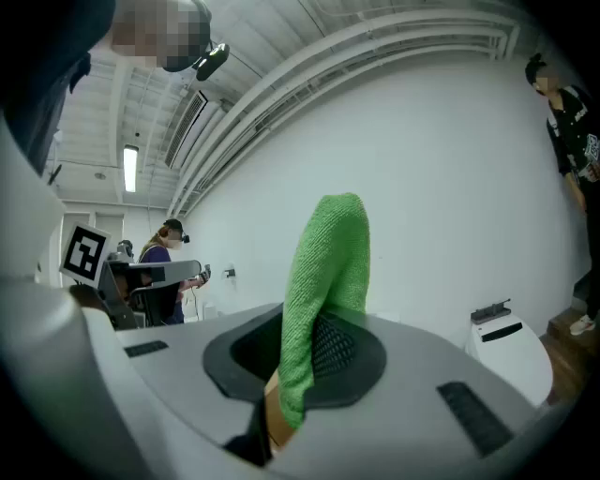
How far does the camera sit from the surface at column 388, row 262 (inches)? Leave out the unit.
31.9
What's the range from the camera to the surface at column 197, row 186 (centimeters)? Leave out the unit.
215.2
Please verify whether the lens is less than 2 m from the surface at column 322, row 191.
Yes.
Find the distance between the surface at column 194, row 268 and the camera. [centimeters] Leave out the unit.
20.0
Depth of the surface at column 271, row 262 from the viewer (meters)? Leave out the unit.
1.377
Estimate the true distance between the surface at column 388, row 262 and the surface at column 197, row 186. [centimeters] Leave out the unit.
297.0
